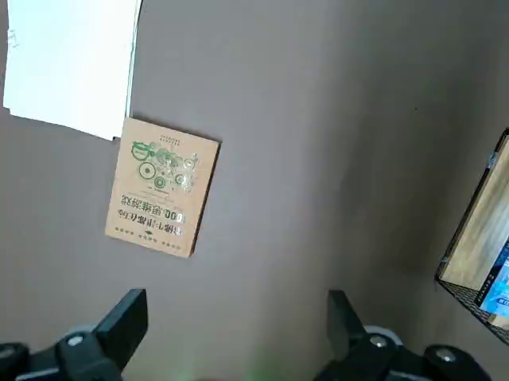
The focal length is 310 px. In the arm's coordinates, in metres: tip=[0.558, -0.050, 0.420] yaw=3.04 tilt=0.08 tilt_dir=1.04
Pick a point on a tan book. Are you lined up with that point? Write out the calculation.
Tan book: at (165, 164)
Where the gripper would land: (262, 177)
Offset right in the image ~ -0.174 m
Offset up in the image ~ 0.024 m
Image right, in the arm's axes = (cos(yaw), sin(yaw)) = (cos(3.04), sin(3.04)) = (-0.995, 0.101)
Image up, in the arm's axes = (-sin(yaw), cos(yaw)) = (-0.101, -0.995)
Move = offset right * image right + offset up * image up = -0.174 * (-0.995, 0.101) + 0.024 * (-0.101, -0.995) = (0.171, -0.041) m
New position = tip + move = (0.558, -0.050) + (0.171, -0.041) = (0.729, -0.091) m
Distance to move = sqrt(0.171**2 + (-0.041)**2) = 0.176 m
Lined up (within 0.02 m)? 0.176 >= 0.02, so no
